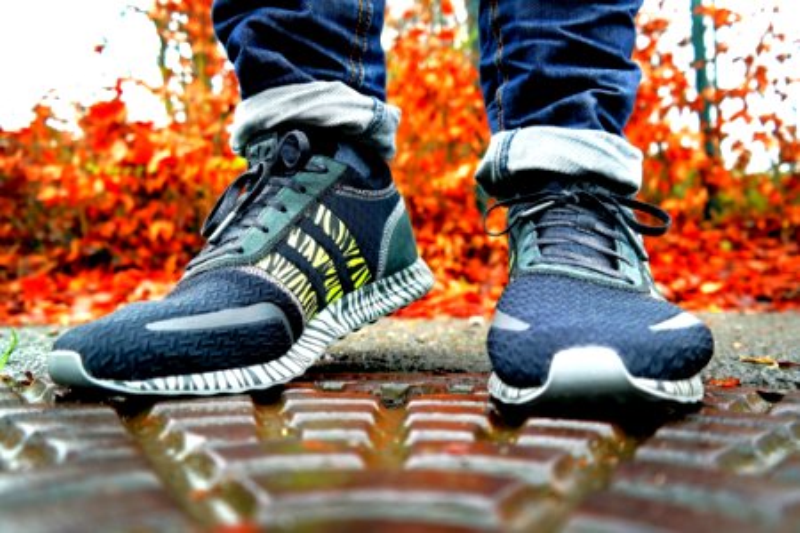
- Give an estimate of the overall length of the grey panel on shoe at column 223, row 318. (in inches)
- about 3.6in
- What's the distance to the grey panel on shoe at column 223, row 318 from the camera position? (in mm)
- about 804mm
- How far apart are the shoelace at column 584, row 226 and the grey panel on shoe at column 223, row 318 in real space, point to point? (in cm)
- about 25.3cm
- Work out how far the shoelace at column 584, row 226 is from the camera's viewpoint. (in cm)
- about 84.3cm
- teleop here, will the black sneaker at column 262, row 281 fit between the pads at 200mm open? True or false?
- true
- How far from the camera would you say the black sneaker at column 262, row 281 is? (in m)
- about 0.839m
